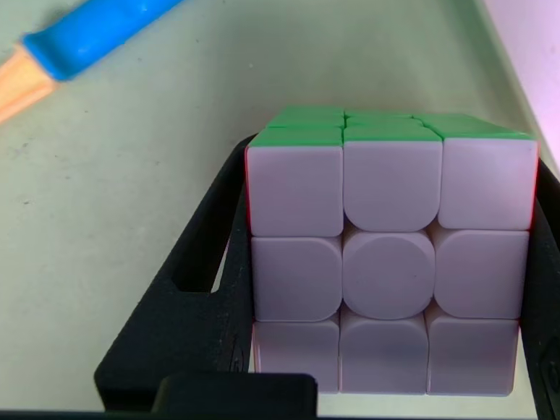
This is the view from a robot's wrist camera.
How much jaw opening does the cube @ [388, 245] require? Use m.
0.020m
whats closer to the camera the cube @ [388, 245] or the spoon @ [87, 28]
the cube
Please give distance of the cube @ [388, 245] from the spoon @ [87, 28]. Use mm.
102mm
